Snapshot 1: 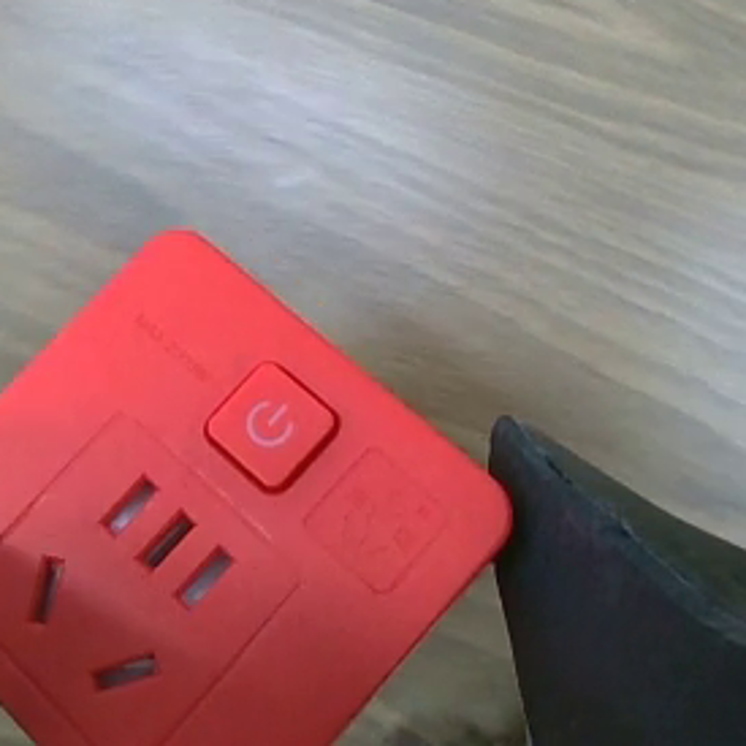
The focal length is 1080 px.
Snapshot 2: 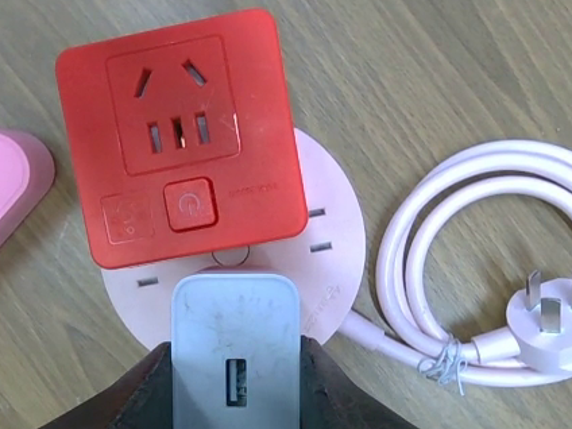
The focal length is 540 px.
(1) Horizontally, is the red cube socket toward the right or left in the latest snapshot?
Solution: Left
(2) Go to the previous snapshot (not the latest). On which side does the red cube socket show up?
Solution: Left
